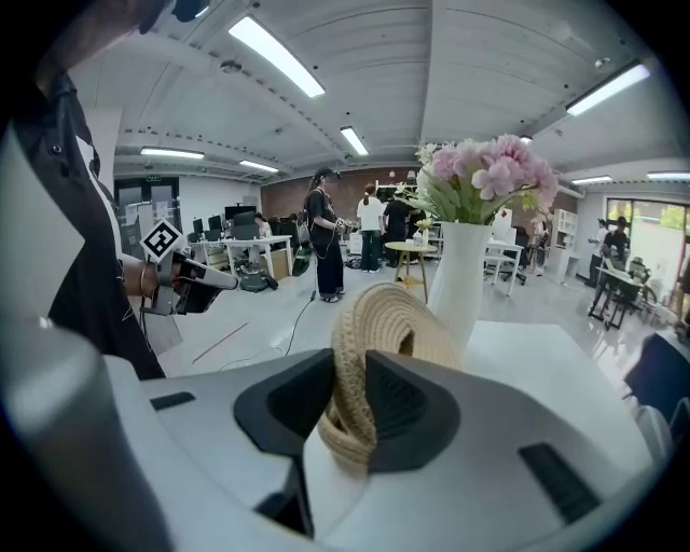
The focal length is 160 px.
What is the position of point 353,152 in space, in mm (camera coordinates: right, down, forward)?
(89, -3221, 3829)

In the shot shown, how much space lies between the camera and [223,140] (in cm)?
235.2

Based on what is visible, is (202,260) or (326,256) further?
(202,260)

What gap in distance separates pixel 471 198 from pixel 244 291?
9.457 ft

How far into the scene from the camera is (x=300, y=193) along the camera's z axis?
4.90m

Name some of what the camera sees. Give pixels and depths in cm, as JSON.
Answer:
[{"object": "smooth white vase", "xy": [459, 274], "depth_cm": 21.2}]

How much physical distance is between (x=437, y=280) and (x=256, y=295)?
251.5 cm

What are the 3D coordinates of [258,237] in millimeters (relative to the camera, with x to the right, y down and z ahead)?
(-1480, -549, 2404)

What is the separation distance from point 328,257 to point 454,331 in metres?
1.66

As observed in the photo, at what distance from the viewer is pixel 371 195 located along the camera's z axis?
2894 millimetres

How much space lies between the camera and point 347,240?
4939mm

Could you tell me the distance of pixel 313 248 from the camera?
1.78 m

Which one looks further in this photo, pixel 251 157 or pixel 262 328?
pixel 251 157

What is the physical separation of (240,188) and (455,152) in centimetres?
688.3

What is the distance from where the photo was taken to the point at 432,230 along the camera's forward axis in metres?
3.73

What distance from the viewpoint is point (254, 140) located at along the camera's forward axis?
8.911ft

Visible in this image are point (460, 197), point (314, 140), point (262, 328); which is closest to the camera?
point (460, 197)

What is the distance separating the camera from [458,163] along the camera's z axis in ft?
0.46
